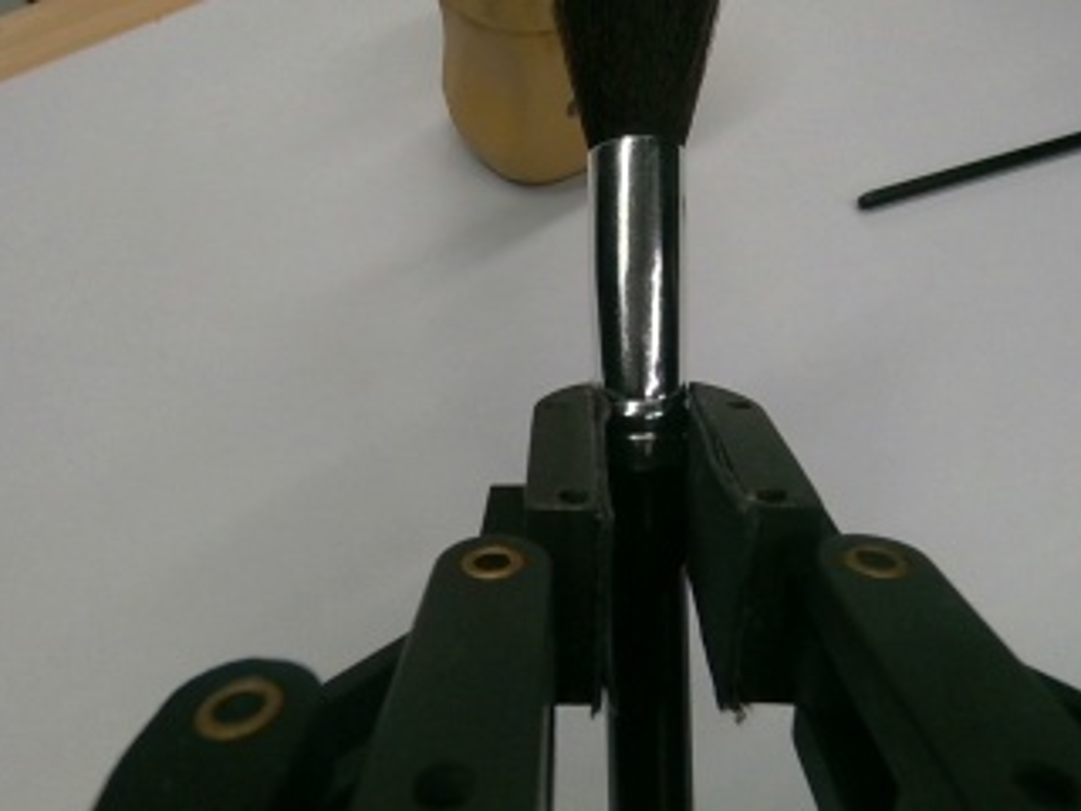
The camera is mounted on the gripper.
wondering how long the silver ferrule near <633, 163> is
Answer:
Around 3.9 cm.
